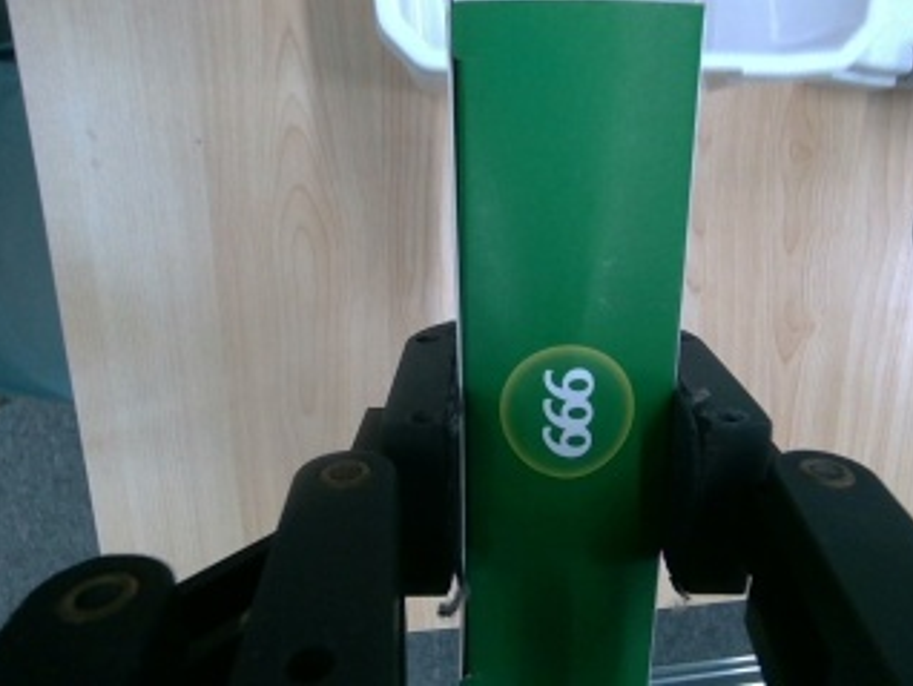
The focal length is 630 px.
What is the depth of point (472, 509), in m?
0.087
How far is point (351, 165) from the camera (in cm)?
32.7
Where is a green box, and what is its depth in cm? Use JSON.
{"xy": [572, 354], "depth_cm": 8.2}
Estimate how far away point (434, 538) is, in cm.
7.9
